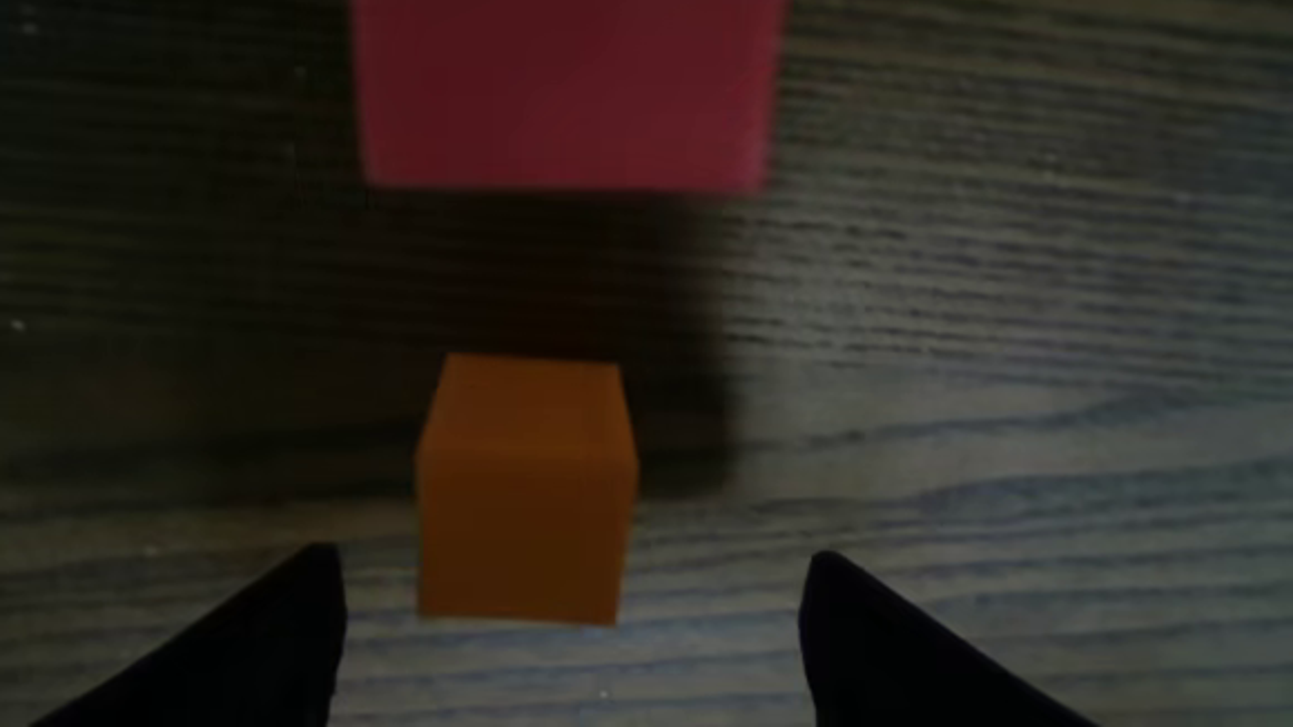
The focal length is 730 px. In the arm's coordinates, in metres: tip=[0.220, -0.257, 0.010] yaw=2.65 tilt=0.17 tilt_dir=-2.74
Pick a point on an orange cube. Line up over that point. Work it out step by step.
Orange cube: at (527, 460)
Spot straight below the gripper: (565, 594)
Error right in the image ≈ -0.004 m
Error up in the image ≈ 0.024 m
Image right, in the arm's axes = (cos(yaw), sin(yaw)) = (cos(2.65), sin(2.65)) = (-0.882, 0.472)
Image up, in the arm's axes = (-sin(yaw), cos(yaw)) = (-0.472, -0.882)
Move = error right × image right + error up × image up = -0.004 × (-0.882, 0.472) + 0.024 × (-0.472, -0.882) = (-0.008, -0.023) m
Target = tip + move = (0.220, -0.257) + (-0.008, -0.023) = (0.212, -0.280) m
Length of the move = √((-0.008)² + (-0.023)²) = 0.024 m
Lined up before moving (within 0.02 m)? 0.024 ≥ 0.02, so no
